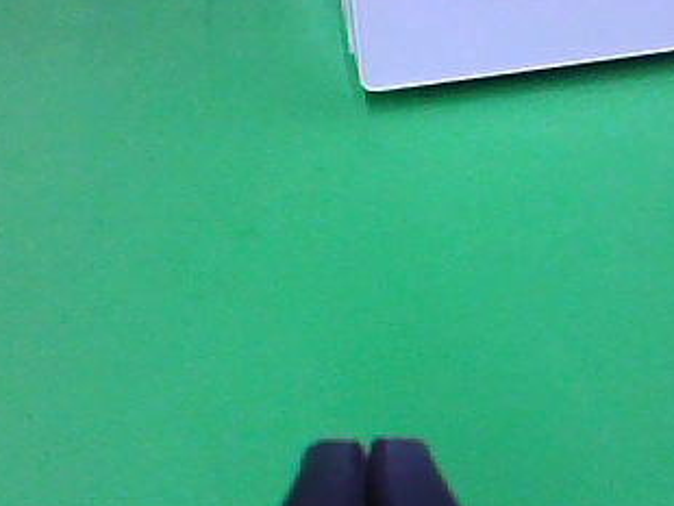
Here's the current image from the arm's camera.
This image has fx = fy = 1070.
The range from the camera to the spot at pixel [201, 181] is 518 millimeters.
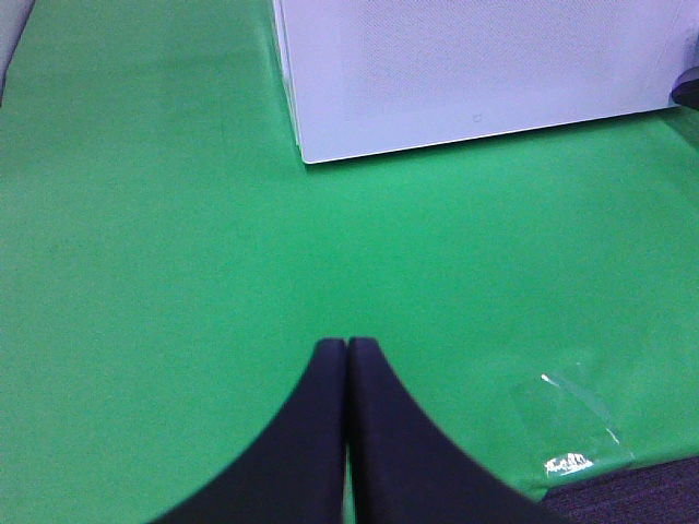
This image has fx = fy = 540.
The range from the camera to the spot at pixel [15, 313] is 441 millimeters.
